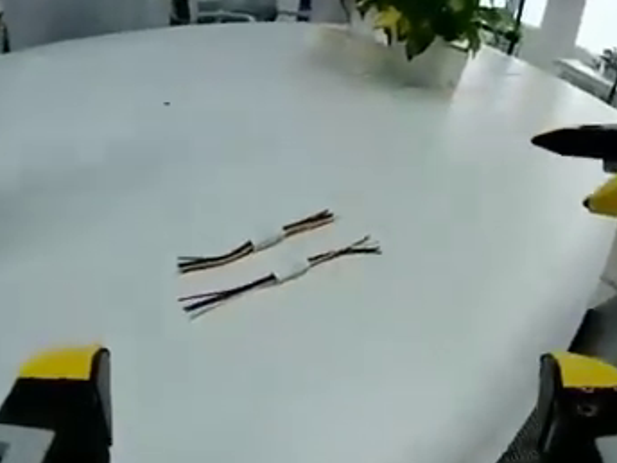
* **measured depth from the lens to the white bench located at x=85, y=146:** 412 mm
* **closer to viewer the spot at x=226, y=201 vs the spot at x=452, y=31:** The spot at x=226, y=201
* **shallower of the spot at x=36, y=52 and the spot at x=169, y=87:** The spot at x=169, y=87
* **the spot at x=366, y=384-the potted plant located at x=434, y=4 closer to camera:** The spot at x=366, y=384
